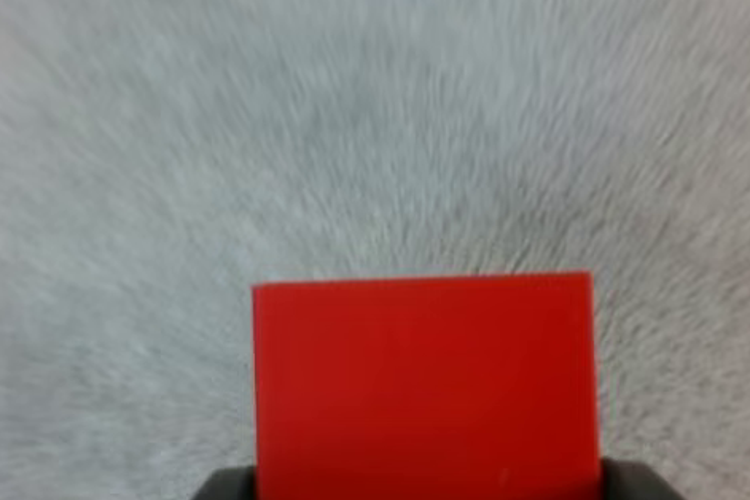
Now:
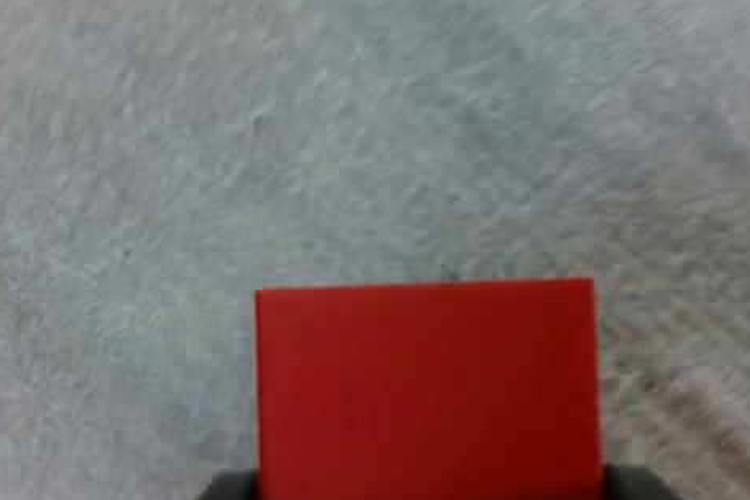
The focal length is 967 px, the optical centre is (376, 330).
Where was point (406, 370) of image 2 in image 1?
moved
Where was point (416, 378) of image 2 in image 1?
moved
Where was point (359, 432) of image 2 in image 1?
moved
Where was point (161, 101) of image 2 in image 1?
out of view
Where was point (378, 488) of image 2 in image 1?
moved
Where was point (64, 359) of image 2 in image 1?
out of view
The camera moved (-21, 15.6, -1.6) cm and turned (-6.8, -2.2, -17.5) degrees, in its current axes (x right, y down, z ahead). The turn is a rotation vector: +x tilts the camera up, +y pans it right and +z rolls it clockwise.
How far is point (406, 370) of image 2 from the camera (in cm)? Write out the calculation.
In image 1: it moved, so can't triangulate
Depth ≈ 11.8 cm
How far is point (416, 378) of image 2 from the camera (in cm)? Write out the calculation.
In image 1: it moved, so can't triangulate
Depth ≈ 11.8 cm
